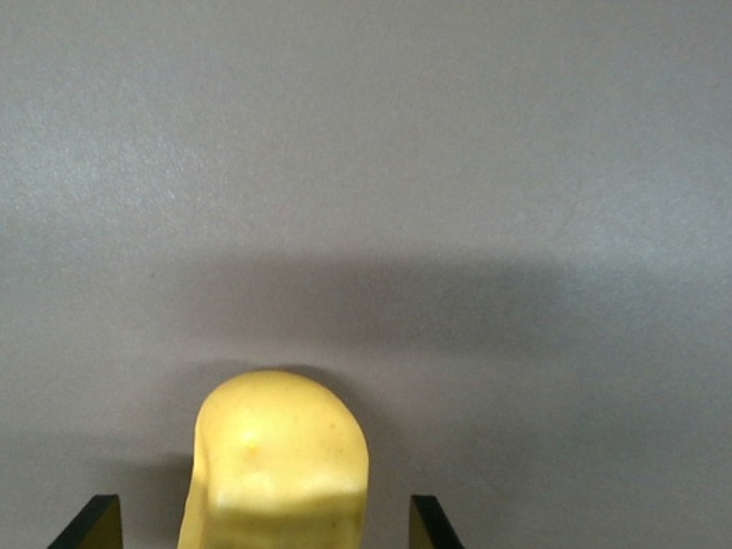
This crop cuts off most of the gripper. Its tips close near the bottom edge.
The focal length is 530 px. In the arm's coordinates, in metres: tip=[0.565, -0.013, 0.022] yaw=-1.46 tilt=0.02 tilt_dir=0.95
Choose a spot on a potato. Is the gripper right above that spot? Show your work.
Potato: pixel (272, 512)
Going straight down, the gripper lands at: (266, 533)
Gap right in the image: about 0.004 m
Gap up in the image: about 0.016 m
Image right, in the arm's axes = (cos(yaw), sin(yaw)) = (cos(-1.46), sin(-1.46)) = (0.111, -0.994)
Image up, in the arm's axes = (-sin(yaw), cos(yaw)) = (0.994, 0.111)
Move = gap right * image right + gap up * image up = 0.004 * (0.111, -0.994) + 0.016 * (0.994, 0.111) = (0.016, -0.002) m
New position = tip + move = (0.565, -0.013) + (0.016, -0.002) = (0.581, -0.015) m
Length of the move = sqrt(0.016^2 + (-0.002)^2) = 0.016 m
Lined up (within 0.02 m)? 0.016 < 0.02, so yes
